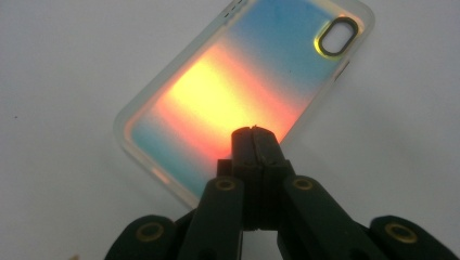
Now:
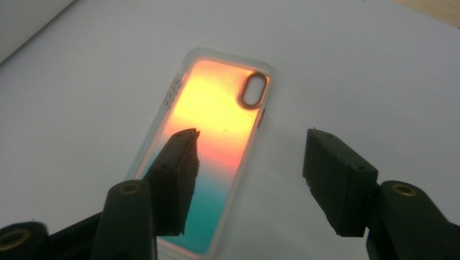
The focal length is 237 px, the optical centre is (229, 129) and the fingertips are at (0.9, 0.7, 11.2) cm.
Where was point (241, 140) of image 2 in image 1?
[310, 87]
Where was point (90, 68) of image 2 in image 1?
out of view
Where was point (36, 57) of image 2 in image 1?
out of view
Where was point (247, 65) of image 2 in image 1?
[338, 5]
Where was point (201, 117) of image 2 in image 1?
[265, 48]
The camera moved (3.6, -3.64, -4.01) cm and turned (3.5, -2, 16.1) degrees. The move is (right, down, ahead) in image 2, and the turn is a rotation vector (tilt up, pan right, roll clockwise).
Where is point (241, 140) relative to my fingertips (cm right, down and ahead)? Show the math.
In image 1: (310, 87)
Lens distortion: small
Without the rotation = (310, 87) rotated by (-3.5, 2, -16.1) degrees = (305, 79)
Parallax in x = 305 - 241 = 64 px
Pixels from centre = 305 - 229 = 76 px
Depth = (focal length × move right - pixels from centre × move ahead) / parallax = (237 × 3.6 - 76 × (-4.01)) / 64 = (853.2 - (-304.76)) / 64 = 1157.96 / 64 = 18.1 cm
Right of the camera = (x - centre x) × depth / focal length = (241 - 229) × 18.1 / 237 = 0.9 cm
Down from the camera = (y - centre y) × depth / focal length = (140 - 129) × 18.1 / 237 = 0.8 cm
Offset = (right, down, depth) - fingertips = (0.9, 0.8, 18.1) - (0.9, 0.7, 11.2) = (0.0, 0.1, 6.9) cm
Would the fingertips close on that exact spot? no
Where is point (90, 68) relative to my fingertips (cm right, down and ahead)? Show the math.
In image 1: out of view, so can't triangulate
Depth ≈ 21.1 cm
Right of the camera = (x - centre x) × depth / focal length = (90 - 229) × 21.1 / 237 = -12.4 cm
Down from the camera = (y - centre y) × depth / focal length = (68 - 129) × 21.1 / 237 = -5.4 cm
Offset = (right, down, depth) - fingertips = (-12.4, -5.4, 21.1) - (0.9, 0.7, 11.2) = (-13.3, -6.1, 9.9) cm
Would the fingertips close on that exact spot? no
